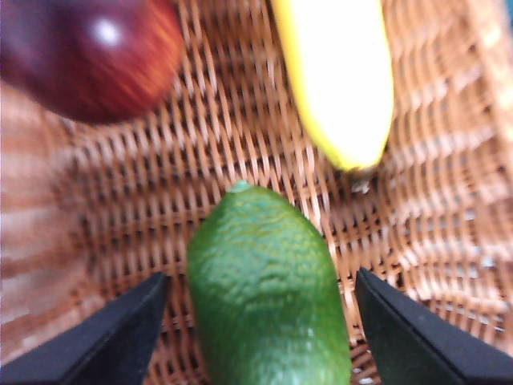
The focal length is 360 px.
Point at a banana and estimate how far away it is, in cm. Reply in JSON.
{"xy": [337, 72], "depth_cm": 13.2}
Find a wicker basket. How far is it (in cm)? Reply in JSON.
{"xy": [449, 201], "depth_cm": 13.7}
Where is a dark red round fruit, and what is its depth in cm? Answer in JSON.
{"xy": [89, 56], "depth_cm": 10.9}
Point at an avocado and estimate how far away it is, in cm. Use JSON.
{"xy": [264, 297], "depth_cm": 10.3}
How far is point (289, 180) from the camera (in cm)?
16.6
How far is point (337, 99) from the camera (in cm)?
13.3
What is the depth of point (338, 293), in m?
0.118
